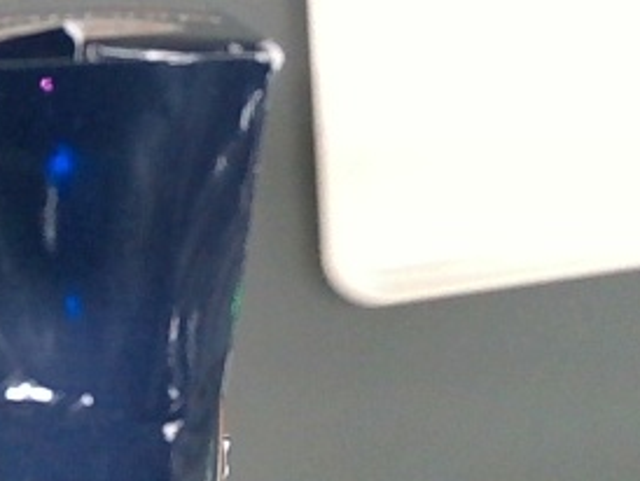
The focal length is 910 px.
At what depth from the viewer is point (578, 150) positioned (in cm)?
45.4

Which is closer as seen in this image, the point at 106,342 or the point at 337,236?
the point at 106,342

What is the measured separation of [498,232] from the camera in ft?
1.504

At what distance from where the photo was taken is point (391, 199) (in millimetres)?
438

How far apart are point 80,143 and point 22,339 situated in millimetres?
22

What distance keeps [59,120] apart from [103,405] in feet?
0.100

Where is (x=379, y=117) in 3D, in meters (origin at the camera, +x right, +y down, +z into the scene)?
(0.026, -0.056, 0.421)

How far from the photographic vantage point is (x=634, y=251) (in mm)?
478

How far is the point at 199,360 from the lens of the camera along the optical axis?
0.098 m

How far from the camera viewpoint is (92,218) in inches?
3.43

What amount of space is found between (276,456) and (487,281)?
139 mm

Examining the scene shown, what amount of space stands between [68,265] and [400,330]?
389 mm

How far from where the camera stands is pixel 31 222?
8.6cm

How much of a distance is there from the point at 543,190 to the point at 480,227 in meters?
0.035

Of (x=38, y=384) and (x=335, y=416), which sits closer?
(x=38, y=384)

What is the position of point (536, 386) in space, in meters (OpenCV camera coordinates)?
(0.111, 0.077, 0.499)

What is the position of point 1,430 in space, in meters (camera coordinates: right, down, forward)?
(-0.034, 0.020, 0.093)

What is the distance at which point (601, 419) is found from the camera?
1.693 feet

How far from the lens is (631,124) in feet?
1.498

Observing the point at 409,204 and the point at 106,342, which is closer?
the point at 106,342
